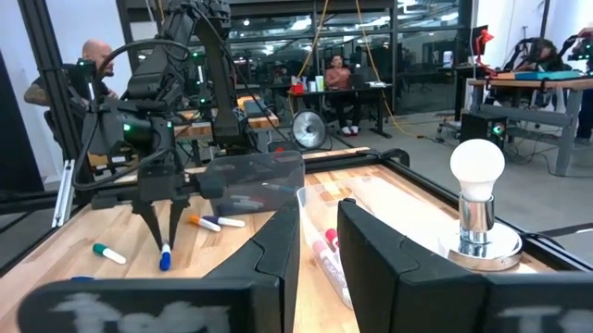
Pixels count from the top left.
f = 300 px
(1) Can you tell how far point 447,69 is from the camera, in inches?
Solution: Roughly 158.8 in from the viewpoint.
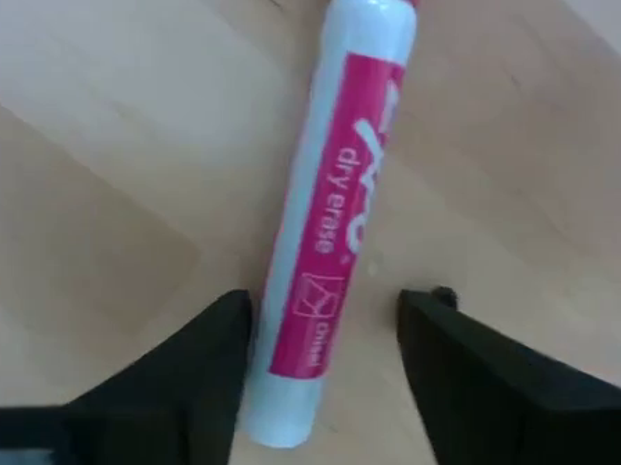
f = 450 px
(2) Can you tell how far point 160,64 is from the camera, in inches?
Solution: Roughly 3.5 in from the viewpoint.
